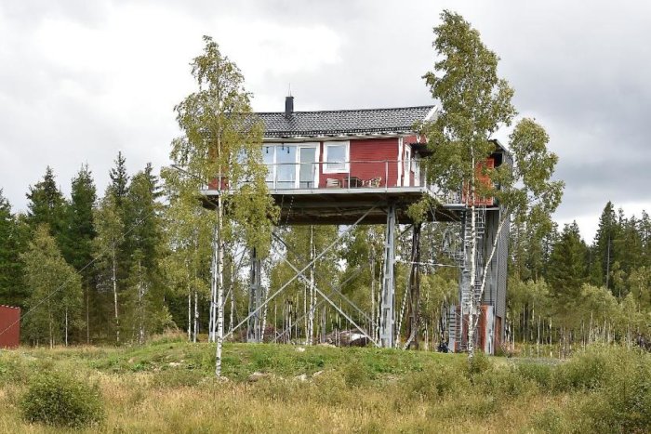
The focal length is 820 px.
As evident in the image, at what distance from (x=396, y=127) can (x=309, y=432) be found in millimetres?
21761

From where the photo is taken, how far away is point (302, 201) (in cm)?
3731

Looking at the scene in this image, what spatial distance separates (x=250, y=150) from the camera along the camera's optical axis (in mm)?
28516

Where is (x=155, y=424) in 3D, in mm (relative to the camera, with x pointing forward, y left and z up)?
(16688, 3439, -4202)

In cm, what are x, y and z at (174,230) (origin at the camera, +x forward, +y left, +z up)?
(4331, 795, -68)

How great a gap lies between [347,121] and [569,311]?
121 feet

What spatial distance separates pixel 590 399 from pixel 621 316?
144 feet

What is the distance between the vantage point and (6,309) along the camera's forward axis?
50.0m

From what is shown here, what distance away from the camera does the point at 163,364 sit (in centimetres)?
3025

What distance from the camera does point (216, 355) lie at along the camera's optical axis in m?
28.2

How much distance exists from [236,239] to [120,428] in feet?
78.3

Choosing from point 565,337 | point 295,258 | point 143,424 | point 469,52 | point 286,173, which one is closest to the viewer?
point 143,424

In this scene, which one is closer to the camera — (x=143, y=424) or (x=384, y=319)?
(x=143, y=424)

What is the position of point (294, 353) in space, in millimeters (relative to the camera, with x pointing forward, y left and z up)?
(30172, 1141, -5008)

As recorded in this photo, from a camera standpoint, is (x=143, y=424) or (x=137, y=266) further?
(x=137, y=266)

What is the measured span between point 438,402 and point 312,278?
77.6ft

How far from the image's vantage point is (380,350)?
3072cm

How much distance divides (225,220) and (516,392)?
1171cm

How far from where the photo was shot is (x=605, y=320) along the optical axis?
64312mm

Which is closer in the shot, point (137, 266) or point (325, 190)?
point (325, 190)

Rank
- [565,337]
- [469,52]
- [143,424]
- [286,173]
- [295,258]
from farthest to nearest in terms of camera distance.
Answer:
[565,337]
[295,258]
[286,173]
[469,52]
[143,424]

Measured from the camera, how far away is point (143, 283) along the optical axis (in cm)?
6188

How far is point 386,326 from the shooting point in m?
35.0
